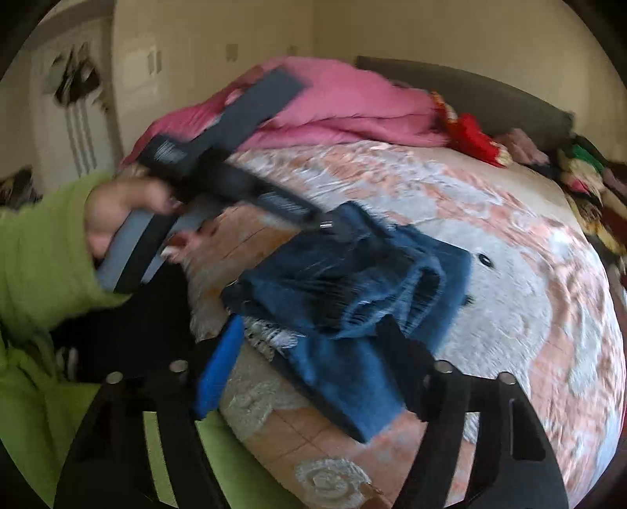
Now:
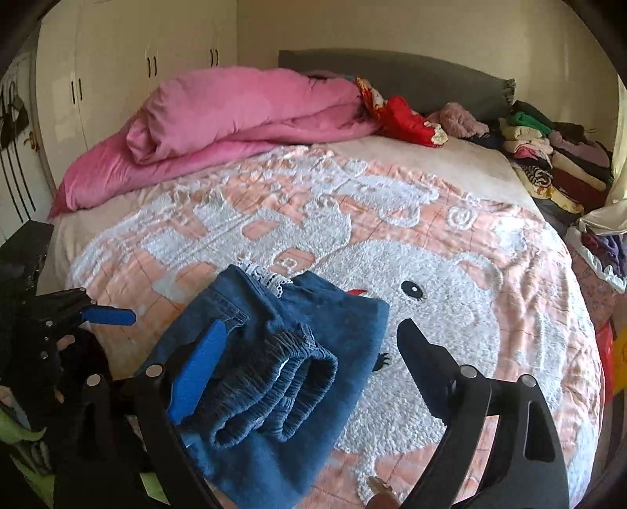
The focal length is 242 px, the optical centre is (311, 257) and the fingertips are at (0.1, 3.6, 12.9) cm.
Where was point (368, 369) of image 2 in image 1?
[458, 300]
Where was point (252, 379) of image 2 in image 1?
[387, 274]
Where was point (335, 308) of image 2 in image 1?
[433, 249]
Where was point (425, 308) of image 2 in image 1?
[495, 274]
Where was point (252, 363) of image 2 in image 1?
[387, 262]
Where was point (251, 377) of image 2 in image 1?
[386, 273]
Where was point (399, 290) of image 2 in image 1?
[475, 257]
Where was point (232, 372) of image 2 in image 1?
[367, 269]
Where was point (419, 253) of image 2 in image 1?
[488, 237]
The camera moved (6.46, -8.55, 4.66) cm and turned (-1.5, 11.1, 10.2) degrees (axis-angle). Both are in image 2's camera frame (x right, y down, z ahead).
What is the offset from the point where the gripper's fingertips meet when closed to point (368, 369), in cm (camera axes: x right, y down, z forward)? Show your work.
Same point in image 1: (458, 300)
Lens distortion: too large to triangulate
Depth ~ 19.3 cm
Right of the camera ~ 5.0 cm
Down from the camera ~ 9.9 cm
From the fingertips = (right, down, depth) - fingertips = (5.0, 9.9, 19.3) - (0.1, 3.6, 12.9) = (4.9, 6.3, 6.4) cm
Would the fingertips close on that exact spot? no
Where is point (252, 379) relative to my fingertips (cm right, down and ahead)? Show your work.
Same point in image 1: (387, 274)
Lens distortion: too large to triangulate
Depth ~ 15.2 cm
Right of the camera ~ -4.1 cm
Down from the camera ~ 8.7 cm
From the fingertips = (right, down, depth) - fingertips = (-4.1, 8.7, 15.2) - (0.1, 3.6, 12.9) = (-4.2, 5.1, 2.3) cm
Would the fingertips close on that exact spot? no
